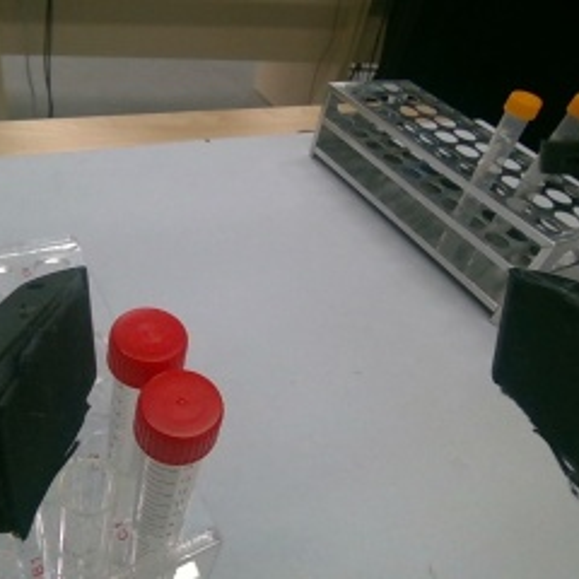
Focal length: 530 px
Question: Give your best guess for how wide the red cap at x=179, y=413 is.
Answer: Around 1.9 centimeters.

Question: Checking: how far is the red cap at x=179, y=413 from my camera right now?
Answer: Around 12.2 centimeters.

